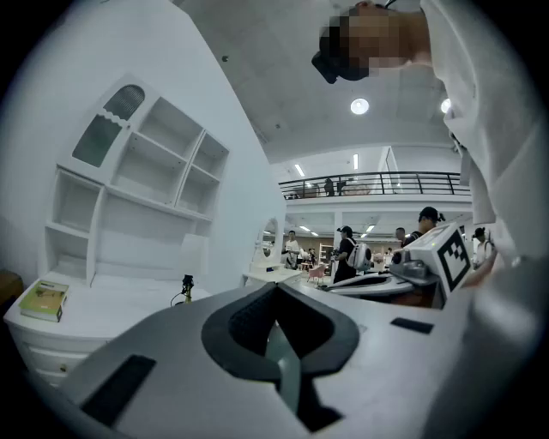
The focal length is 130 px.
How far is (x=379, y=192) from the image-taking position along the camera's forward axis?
146.99 inches

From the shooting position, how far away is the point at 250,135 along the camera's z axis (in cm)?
166.5

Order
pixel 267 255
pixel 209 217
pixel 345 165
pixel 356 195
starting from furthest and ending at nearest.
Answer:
pixel 345 165
pixel 356 195
pixel 267 255
pixel 209 217

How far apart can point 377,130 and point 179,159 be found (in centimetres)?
639.6

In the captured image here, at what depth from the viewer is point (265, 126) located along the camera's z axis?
485.2 centimetres

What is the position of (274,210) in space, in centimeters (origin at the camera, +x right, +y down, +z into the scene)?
(-0.6, -13.5, 228.1)

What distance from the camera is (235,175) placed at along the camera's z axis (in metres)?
1.433

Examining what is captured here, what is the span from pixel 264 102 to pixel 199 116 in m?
4.357

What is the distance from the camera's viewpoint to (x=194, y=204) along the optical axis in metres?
1.017

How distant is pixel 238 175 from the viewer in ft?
4.847

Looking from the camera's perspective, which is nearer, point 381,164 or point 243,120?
point 243,120

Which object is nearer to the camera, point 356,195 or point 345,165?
point 356,195

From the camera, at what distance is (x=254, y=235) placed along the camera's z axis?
1743mm

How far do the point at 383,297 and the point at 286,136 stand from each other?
248.71 inches

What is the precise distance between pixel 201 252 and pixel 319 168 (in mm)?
6510

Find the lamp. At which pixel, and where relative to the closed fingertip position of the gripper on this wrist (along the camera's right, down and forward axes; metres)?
(190,267), offset (-0.376, 0.165, 0.378)

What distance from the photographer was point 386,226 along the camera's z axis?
4580 millimetres

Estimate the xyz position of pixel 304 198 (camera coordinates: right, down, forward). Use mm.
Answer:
(1048, -714, 4611)
